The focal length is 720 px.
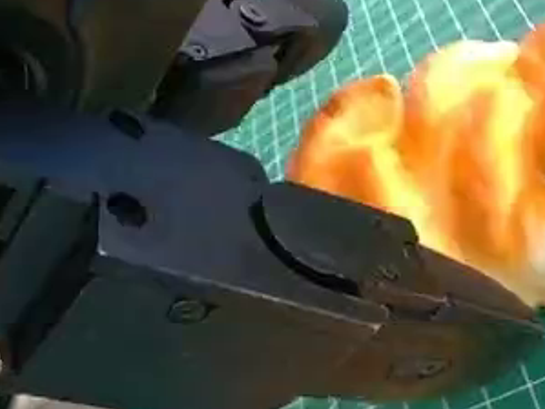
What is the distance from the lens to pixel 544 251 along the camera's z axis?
0.138 meters

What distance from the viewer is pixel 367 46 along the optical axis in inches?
10.34

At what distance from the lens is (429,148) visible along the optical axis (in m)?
0.157

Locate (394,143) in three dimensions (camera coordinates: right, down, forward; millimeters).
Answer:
(28, -14, 164)

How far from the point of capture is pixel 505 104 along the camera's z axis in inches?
5.87

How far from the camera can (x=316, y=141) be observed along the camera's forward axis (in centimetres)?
17.6

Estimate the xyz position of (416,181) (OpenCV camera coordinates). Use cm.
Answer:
(3.2, -0.5, 15.7)

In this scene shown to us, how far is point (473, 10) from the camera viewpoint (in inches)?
9.24

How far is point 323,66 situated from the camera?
0.273m

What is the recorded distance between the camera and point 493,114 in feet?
0.489

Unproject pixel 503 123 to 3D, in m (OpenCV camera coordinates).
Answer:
(0.048, -0.017, 0.147)

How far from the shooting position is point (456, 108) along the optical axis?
15.6 centimetres
